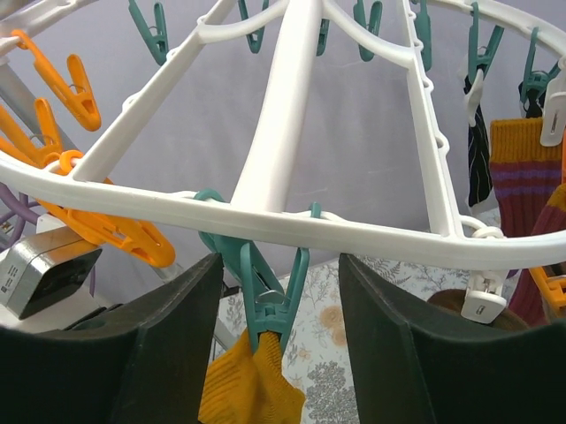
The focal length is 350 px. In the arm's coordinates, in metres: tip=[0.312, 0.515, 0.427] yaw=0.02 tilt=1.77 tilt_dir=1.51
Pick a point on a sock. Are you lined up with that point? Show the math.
Sock: at (246, 390)
Going straight down, the gripper lands at: (280, 260)
Error right in the picture ~ -0.036 m
Error up in the picture ~ -0.029 m
Picture right, in the arm's axes = (cos(yaw), sin(yaw)) = (cos(0.02), sin(0.02)) = (1.000, 0.020)
Picture up, in the arm's axes = (-sin(yaw), cos(yaw)) = (-0.020, 1.000)
Move = error right * picture right + error up * picture up = -0.036 * (1.000, 0.020) + (-0.029) * (-0.020, 1.000) = (-0.035, -0.030) m
Goal = tip + move = (0.312, 0.515) + (-0.035, -0.030) = (0.277, 0.485) m
Length of the move = sqrt((-0.035)**2 + (-0.030)**2) = 0.046 m
Lined up (within 0.02 m)? 0.046 >= 0.02, so no
